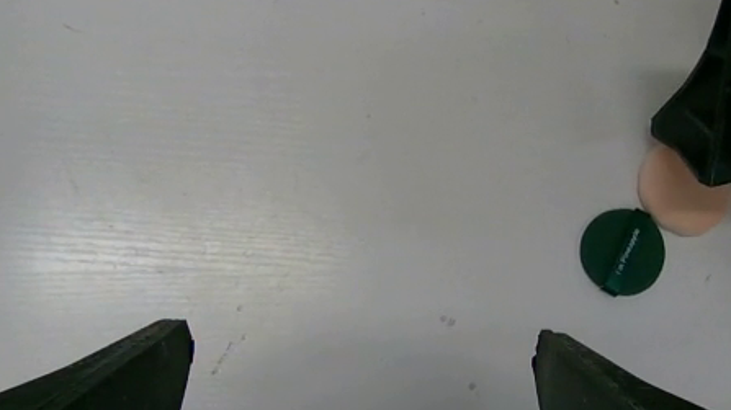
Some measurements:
1. Along the tool's pointing axis, how far past the tip is the compact at pixel (684, 201)? Tell me briefly.
19.7 centimetres from the fingertips.
2. Please report the left/right offset of the compact at pixel (684, 201) from the gripper. Tell me briefly.
18.6 centimetres to the right, approximately.
